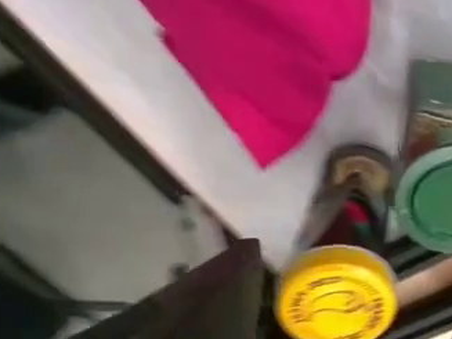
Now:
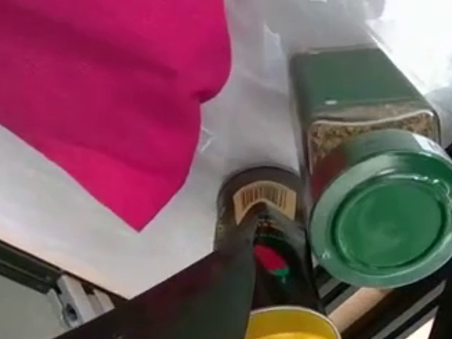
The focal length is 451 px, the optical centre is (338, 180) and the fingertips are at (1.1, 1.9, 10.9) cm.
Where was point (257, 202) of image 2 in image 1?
[356, 171]
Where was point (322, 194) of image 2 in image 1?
[410, 165]
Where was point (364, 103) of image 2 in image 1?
out of view
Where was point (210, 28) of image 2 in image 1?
[355, 25]
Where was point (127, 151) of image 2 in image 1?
[270, 103]
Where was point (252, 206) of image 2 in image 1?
[351, 173]
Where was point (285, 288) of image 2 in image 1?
[362, 236]
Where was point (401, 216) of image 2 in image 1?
out of view
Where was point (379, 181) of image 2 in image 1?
out of view
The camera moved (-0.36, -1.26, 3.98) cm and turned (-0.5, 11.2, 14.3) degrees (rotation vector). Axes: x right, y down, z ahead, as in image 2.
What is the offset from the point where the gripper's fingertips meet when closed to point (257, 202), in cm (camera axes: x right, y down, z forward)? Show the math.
In image 1: (356, 171)
Lens distortion: small
Corrected for the turn = (356, 171) rotated by (0.5, -11.2, -14.3) degrees = (265, 174)
Parallax in y = 174 - 202 = -28 px
Pixels from centre = 174 - 180 = -6 px
Depth = (focal length × move down - pixels from centre × move ahead) / parallax = (451 × (-1.26) - (-6) × 3.98) / (-28) = (-568.26 - (-23.88)) / (-28) = -544.38 / (-28) = 19.4 cm
Right of the camera = (x - centre x) × depth / focal length = (257 - 338) × 19.4 / 451 = -3.5 cm
Down from the camera = (y - centre y) × depth / focal length = (202 - 180) × 19.4 / 451 = 0.9 cm
From the fingertips = (right, down, depth) - fingertips = (-3.5, 0.9, 19.4) - (1.1, 1.9, 10.9) = (-4.6, -1.0, 8.5) cm
Would the fingertips close on that exact spot? no
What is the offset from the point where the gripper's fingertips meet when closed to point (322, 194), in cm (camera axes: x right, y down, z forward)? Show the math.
In image 1: (410, 165)
Lens distortion: small
Corrected for the turn = (410, 165) rotated by (0.5, -11.2, -14.3) degrees = (316, 155)
Parallax in y = 155 - 194 = -39 px
Pixels from centre = 155 - 180 = -25 px
Depth = (focal length × move down - pixels from centre × move ahead) / parallax = (451 × (-1.26) - (-25) × 3.98) / (-39) = (-568.26 - (-99.5)) / (-39) = -468.76 / (-39) = 12.0 cm
Right of the camera = (x - centre x) × depth / focal length = (322 - 338) × 12.0 / 451 = -0.4 cm
Down from the camera = (y - centre y) × depth / focal length = (194 - 180) × 12.0 / 451 = 0.4 cm
From the fingertips = (right, down, depth) - fingertips = (-0.4, 0.4, 12.0) - (1.1, 1.9, 10.9) = (-1.5, -1.5, 1.1) cm
Would the fingertips close on that exact spot? no
